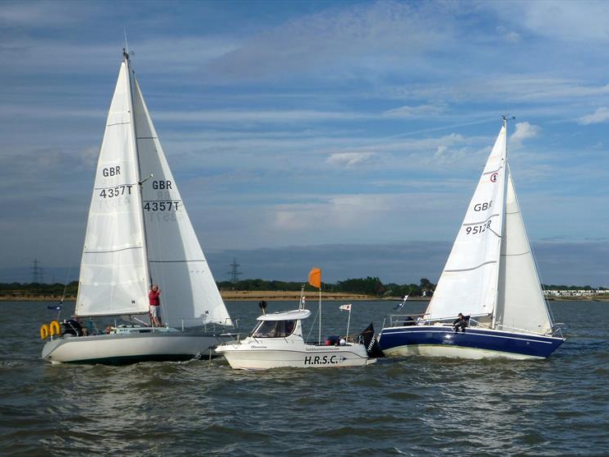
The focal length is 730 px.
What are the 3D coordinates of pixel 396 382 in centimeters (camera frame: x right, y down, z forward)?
(314, 526, 2496)

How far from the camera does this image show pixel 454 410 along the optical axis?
20.3 meters

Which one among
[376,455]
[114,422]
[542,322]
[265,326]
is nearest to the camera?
[376,455]

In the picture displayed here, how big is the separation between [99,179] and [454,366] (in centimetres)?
1557

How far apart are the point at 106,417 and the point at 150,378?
5.56 metres

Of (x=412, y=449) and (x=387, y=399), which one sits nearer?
(x=412, y=449)

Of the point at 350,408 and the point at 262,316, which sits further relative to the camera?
the point at 262,316

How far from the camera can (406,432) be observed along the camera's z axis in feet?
58.0

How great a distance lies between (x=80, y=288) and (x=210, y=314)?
5.10 m

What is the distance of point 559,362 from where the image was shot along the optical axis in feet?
100

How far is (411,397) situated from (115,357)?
427 inches

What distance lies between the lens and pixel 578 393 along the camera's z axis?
905 inches

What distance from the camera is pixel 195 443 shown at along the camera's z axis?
1650 cm

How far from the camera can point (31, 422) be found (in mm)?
18653

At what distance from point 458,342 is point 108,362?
44.6 ft

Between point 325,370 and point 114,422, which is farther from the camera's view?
point 325,370

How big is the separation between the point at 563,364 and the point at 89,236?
19.6 metres

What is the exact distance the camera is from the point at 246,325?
55061 millimetres

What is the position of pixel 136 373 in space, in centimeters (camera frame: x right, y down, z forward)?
(-586, 504, 2555)

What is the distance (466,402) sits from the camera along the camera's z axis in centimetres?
2150

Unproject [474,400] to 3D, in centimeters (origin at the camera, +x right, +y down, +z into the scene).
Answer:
(506, 512, 2173)

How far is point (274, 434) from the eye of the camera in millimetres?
17323

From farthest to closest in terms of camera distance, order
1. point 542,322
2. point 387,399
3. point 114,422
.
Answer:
point 542,322 → point 387,399 → point 114,422
